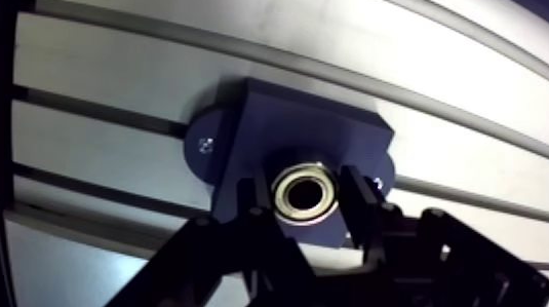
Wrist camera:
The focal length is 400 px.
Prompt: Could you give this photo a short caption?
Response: Gripper reaching for a metal ring

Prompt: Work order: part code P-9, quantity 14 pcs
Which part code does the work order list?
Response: The work order lists part code P-9.

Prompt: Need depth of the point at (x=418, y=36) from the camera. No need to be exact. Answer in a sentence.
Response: The photo places the point at (x=418, y=36) at a depth of 8 in.

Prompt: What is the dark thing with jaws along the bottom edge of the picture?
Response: A robot gripper

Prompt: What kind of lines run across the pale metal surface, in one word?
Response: Grooves

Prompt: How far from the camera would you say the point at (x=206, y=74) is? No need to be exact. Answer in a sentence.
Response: The depth at the point at (x=206, y=74) is 7 in.

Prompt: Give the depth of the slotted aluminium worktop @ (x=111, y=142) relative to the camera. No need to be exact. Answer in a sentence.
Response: The distance between the lens and the slotted aluminium worktop @ (x=111, y=142) is 8 in.

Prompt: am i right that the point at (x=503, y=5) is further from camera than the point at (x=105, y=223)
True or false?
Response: False.

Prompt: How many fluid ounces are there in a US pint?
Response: There are 16 US fluid ounces in a US pint.

